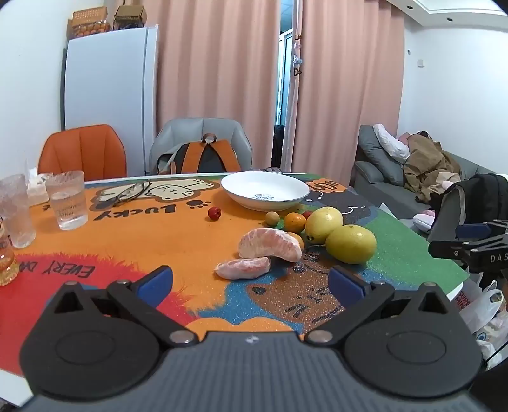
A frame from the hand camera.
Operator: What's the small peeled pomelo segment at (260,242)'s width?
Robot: 38 mm
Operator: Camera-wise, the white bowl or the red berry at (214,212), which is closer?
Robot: the red berry
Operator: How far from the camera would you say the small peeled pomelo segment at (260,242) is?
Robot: 323 mm
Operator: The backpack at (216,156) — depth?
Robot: 973 mm
